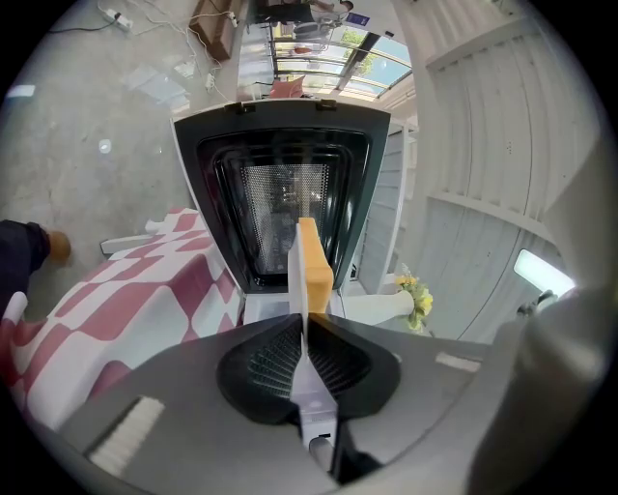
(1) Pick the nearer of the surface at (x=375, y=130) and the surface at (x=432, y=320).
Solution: the surface at (x=375, y=130)
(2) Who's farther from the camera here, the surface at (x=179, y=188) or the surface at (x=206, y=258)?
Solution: the surface at (x=179, y=188)
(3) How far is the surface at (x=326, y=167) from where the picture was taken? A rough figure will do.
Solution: 6 inches
